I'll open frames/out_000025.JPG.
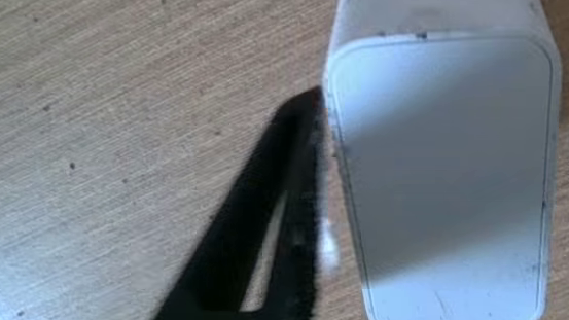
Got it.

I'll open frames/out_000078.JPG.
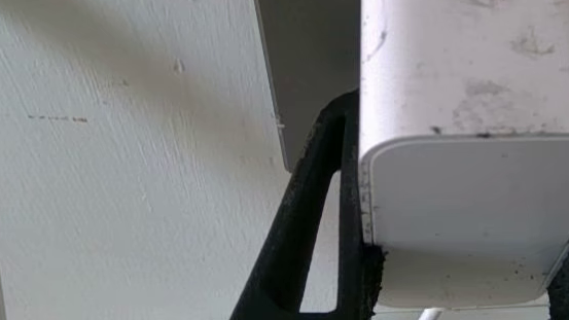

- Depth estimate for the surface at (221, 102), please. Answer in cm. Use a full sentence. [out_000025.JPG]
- The distance from the camera to the surface at (221, 102) comes out to 15.3 cm.
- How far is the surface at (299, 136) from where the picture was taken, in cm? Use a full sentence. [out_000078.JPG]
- The distance from the camera to the surface at (299, 136) comes out to 14.4 cm.
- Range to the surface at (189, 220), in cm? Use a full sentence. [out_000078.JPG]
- The camera sees the surface at (189, 220) at a depth of 18.1 cm.
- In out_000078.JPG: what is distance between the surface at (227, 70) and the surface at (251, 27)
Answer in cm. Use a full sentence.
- Measured point to point, the surface at (227, 70) and the surface at (251, 27) are 1.3 cm apart.
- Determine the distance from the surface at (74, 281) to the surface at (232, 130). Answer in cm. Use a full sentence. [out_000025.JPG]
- The 3D distance between the surface at (74, 281) and the surface at (232, 130) comes to 6.1 cm.
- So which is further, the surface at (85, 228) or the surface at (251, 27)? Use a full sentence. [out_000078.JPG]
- Of the surface at (85, 228) and the surface at (251, 27), the more remote from the camera is the surface at (85, 228).
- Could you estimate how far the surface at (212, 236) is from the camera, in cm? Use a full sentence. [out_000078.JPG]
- Measured from the camera, the surface at (212, 236) is 18.5 cm away.
